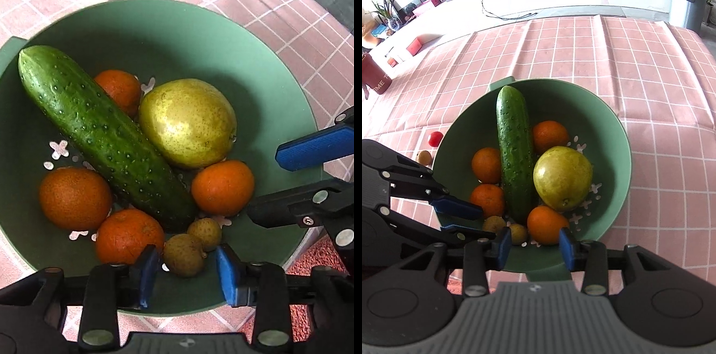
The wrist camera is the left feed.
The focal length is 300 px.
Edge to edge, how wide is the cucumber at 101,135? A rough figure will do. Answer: 36 mm
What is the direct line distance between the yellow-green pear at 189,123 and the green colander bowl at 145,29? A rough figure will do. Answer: 85 mm
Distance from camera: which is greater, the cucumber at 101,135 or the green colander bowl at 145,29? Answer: the green colander bowl
